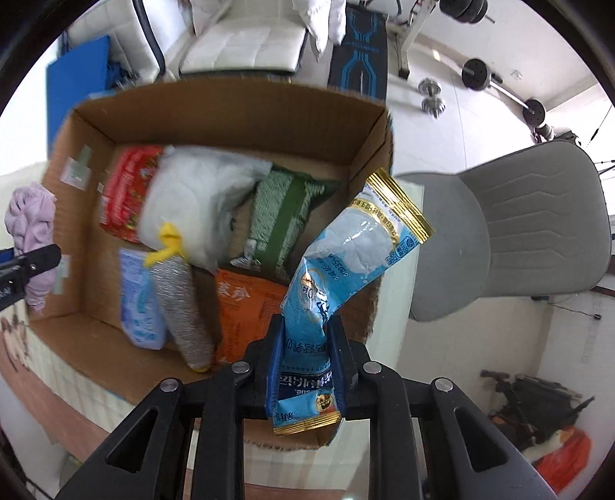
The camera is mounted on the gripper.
Query: Q: distance between the spot at x=157, y=332 and the spot at x=381, y=302?
(a) 7.8 cm
(b) 21.8 cm
(c) 36.6 cm
(d) 13.0 cm
Result: b
Query: How far does the camera sit from the spot at x=168, y=201?
(a) 9.6 cm
(b) 5.5 cm
(c) 3.2 cm
(d) 16.6 cm
Result: d
Query: Now determine: the spot at x=381, y=302 or the spot at x=295, y=425, which is farther from the camera?
(a) the spot at x=295, y=425
(b) the spot at x=381, y=302
Result: b
Query: Identify whichever of the spot at x=157, y=332 and the spot at x=426, y=177 lies farther from the camera.
(a) the spot at x=426, y=177
(b) the spot at x=157, y=332
Result: a
Query: Give me the range from the camera to the spot at x=159, y=236.
(a) 4.6 cm
(b) 15.5 cm
(c) 8.4 cm
(d) 2.5 cm
Result: b
